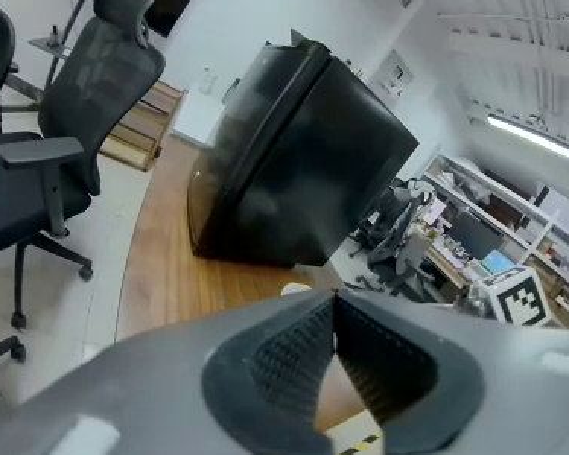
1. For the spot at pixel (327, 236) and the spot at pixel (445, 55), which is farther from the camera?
The spot at pixel (445, 55)
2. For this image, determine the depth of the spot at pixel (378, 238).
Approximately 8.4 feet
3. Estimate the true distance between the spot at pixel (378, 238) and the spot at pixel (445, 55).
Approximately 7.9 feet
